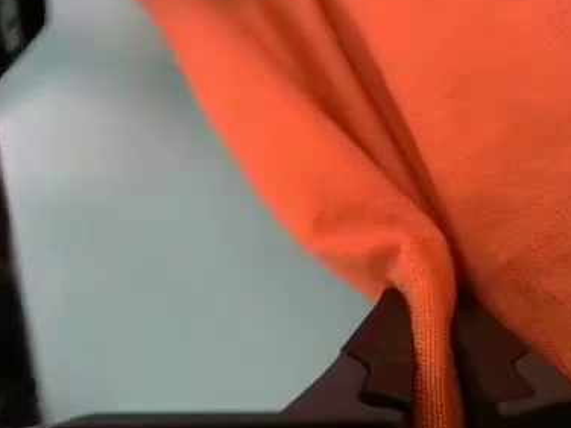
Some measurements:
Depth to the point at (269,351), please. Close to 17.5 cm.
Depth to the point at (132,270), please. Close to 24.9 cm.
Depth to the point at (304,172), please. Close to 13.2 cm.
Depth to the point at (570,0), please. Close to 10.4 cm.
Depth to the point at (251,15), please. Close to 17.3 cm.
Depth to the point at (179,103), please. Close to 22.5 cm.
